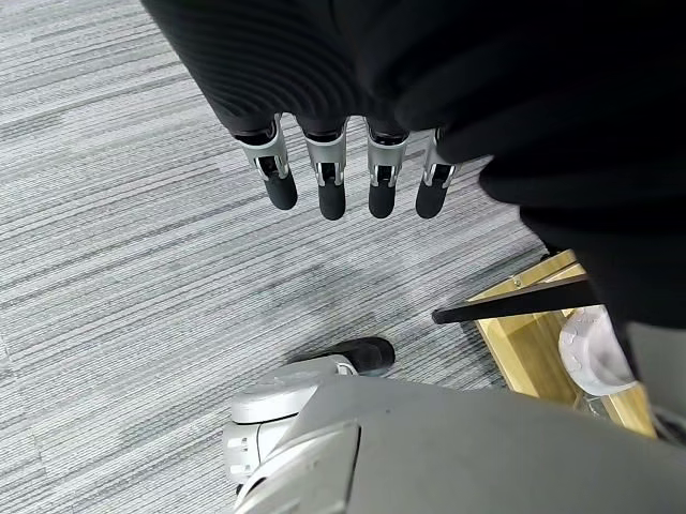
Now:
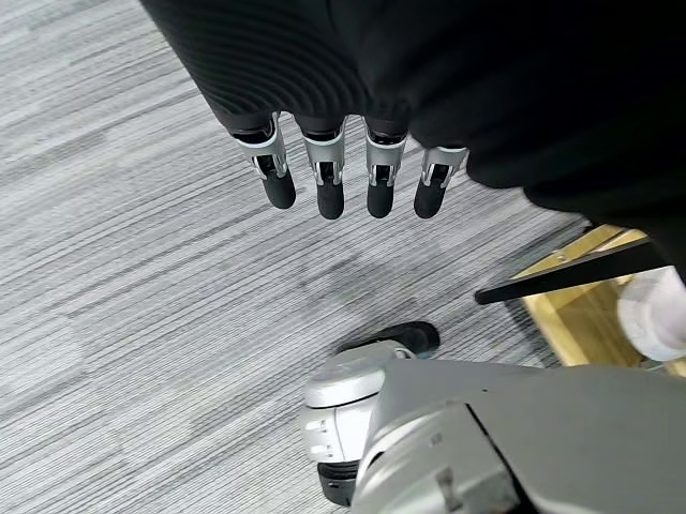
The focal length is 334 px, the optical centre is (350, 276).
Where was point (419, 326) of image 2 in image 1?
[375, 342]
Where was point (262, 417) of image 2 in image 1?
[199, 430]
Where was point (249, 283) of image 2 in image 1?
[200, 286]
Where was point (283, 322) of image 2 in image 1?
[234, 330]
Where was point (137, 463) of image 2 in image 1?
[57, 473]
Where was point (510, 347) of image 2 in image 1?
[463, 368]
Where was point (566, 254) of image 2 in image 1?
[521, 280]
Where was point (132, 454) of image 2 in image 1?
[52, 463]
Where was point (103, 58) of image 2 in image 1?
[68, 39]
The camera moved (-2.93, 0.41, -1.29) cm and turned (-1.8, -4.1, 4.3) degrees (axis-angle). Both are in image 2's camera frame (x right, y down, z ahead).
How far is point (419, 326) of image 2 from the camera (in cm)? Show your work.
Match in image 1: (375, 342)
Lens distortion: small
Corrected for the turn = (375, 342) rotated by (1.8, 4.1, -4.3) degrees = (403, 329)
Parallax in x = 403 - 419 = -16 px
Pixels from centre = 403 - 350 = 53 px
Depth = (focal length · move right - pixels from centre · move ahead) / parallax = (334 · (-2.93) - 53 · (-1.29)) / (-16) = (-978.62 - (-68.37)) / (-16) = -910.25 / (-16) = 56.9 cm
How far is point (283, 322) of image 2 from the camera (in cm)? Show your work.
Match in image 1: (234, 330)
Lens distortion: small
Corrected for the turn = (234, 330) rotated by (1.8, 4.1, -4.3) degrees = (264, 326)
Parallax in x = 264 - 283 = -19 px
Pixels from centre = 264 - 350 = -86 px
Depth = (focal length · move right - pixels from centre · move ahead) / parallax = (334 · (-2.93) - (-86) · (-1.29)) / (-19) = (-978.62 - 110.94) / (-19) = -1089.56 / (-19) = 57.3 cm
